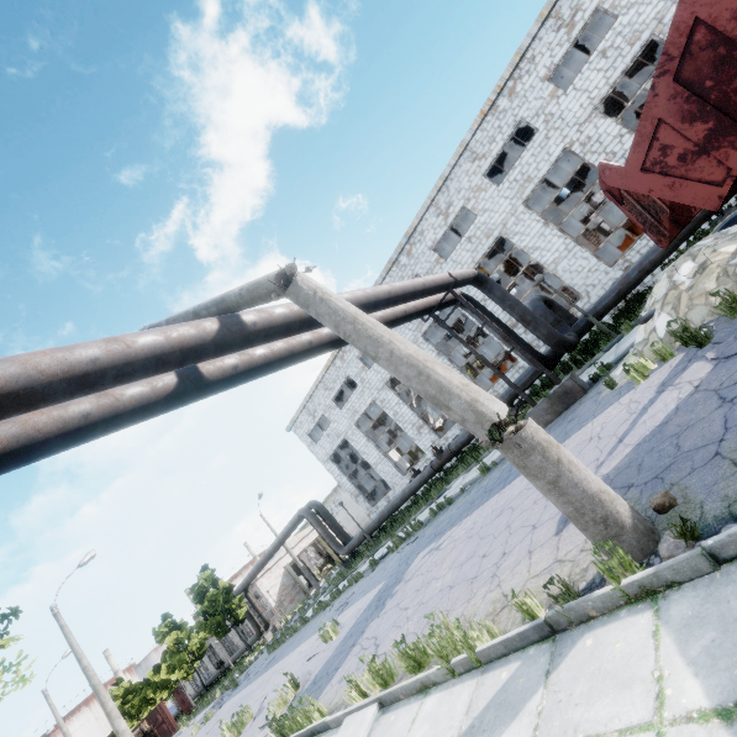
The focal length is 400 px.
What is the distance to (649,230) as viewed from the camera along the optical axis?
22.6 ft

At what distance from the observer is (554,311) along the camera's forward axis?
16.8 metres

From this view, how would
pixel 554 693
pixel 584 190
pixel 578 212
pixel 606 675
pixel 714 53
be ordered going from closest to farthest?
1. pixel 606 675
2. pixel 554 693
3. pixel 714 53
4. pixel 584 190
5. pixel 578 212

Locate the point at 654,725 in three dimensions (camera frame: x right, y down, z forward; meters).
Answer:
(1.58, 1.96, 2.25)

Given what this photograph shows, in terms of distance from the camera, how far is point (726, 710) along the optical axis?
79.7 inches

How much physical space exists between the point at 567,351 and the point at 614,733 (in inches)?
511

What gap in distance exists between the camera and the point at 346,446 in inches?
1374

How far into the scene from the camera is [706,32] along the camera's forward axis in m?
4.89

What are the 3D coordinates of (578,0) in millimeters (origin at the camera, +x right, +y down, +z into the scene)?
(8731, -15335, 16180)

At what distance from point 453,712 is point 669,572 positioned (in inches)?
98.3

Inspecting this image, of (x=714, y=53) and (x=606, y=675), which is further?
(x=714, y=53)

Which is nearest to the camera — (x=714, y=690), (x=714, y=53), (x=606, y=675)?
(x=714, y=690)

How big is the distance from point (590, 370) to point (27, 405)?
14.0m

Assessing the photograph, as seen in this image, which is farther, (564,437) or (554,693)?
(564,437)

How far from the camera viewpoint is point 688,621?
8.53ft

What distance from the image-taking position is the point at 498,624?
15.0 feet

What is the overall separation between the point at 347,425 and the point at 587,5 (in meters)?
25.9

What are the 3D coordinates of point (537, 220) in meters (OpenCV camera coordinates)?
(8.25, -7.27, 19.22)

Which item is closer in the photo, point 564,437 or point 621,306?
point 564,437

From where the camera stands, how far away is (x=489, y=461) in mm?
15176

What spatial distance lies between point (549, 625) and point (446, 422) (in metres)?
26.4

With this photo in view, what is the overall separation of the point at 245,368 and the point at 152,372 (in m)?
1.93

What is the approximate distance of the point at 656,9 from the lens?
1505cm
